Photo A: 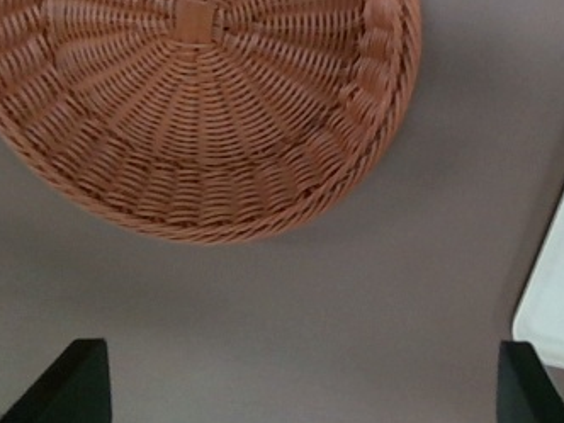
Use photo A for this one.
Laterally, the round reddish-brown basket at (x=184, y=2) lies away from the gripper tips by 10 cm to the left.
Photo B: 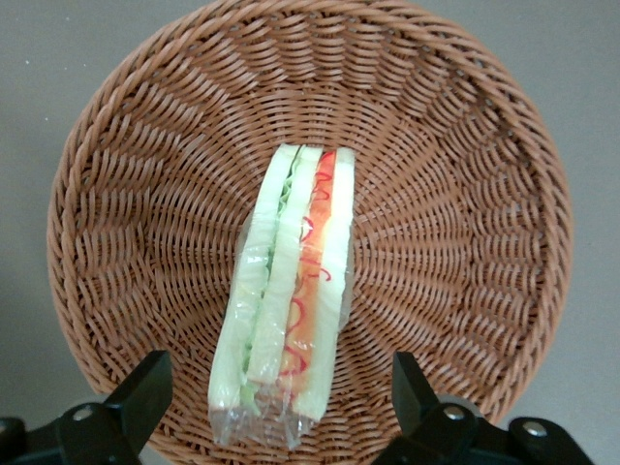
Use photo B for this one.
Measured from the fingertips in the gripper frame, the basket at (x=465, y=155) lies 11 cm to the right, 9 cm up and 9 cm forward.
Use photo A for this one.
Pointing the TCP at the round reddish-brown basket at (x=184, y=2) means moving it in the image up.
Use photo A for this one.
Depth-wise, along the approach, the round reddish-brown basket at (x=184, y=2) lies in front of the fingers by 30 cm.
